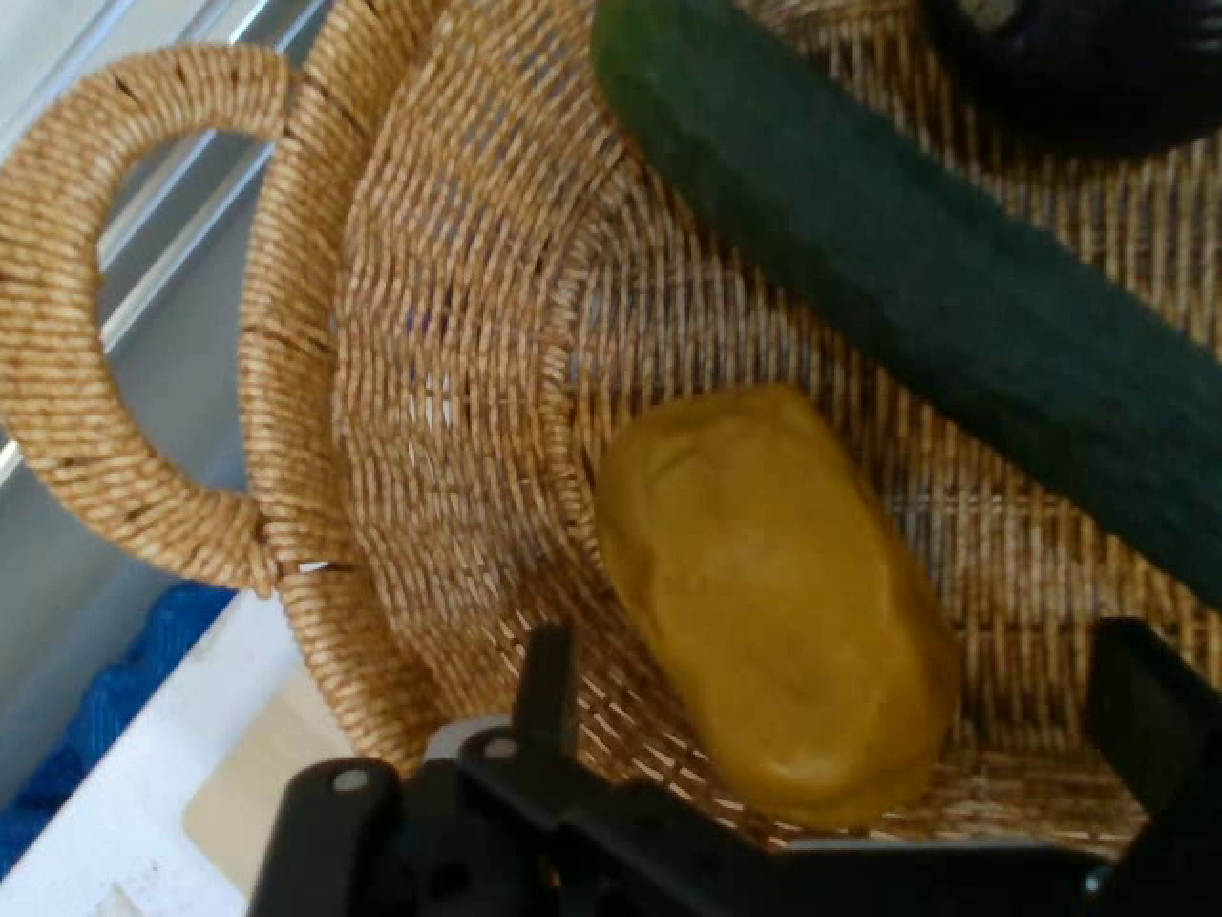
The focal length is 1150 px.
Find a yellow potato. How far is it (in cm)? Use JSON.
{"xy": [776, 600], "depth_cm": 21.5}
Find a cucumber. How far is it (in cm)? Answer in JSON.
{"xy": [919, 287], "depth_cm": 22.2}
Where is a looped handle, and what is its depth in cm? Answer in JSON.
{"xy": [52, 329], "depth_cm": 19.2}
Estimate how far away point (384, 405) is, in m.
0.258
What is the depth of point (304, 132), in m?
0.233
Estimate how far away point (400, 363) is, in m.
0.265
